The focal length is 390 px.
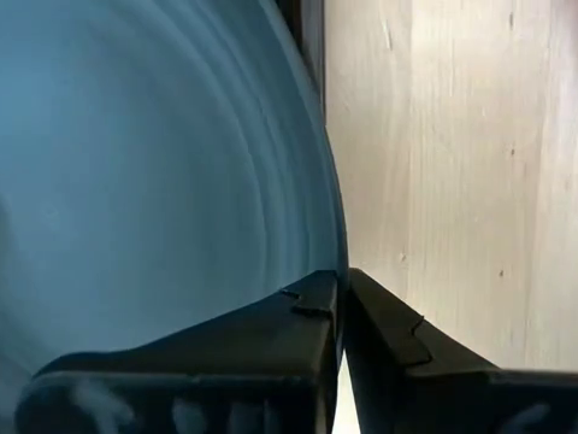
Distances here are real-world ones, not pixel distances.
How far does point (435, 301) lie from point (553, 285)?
45 millimetres

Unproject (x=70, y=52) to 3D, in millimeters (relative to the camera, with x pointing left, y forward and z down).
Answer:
(81, 143, -61)

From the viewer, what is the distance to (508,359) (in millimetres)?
161

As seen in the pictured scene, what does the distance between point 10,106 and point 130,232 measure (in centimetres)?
7.0

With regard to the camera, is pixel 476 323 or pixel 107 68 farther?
pixel 476 323

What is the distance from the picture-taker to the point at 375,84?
153mm

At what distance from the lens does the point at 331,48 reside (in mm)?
153

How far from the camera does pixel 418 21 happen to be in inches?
5.75

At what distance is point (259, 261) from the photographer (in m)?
0.14

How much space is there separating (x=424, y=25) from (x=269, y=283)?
11.1 cm

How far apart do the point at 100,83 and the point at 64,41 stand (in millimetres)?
19

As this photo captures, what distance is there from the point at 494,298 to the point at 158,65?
0.16m

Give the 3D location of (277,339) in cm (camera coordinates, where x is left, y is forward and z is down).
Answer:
(0.2, 6.0, 1.9)

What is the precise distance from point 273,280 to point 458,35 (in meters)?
0.11

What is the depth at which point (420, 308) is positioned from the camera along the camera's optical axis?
0.16 meters

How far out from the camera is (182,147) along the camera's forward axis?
0.468ft

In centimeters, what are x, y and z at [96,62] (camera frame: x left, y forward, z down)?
(7.0, 14.1, -5.6)

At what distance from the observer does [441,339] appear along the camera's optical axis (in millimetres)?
67

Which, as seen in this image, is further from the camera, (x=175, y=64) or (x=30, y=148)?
(x=30, y=148)

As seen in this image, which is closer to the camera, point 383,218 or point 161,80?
point 161,80

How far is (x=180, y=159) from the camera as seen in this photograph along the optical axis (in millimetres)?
144
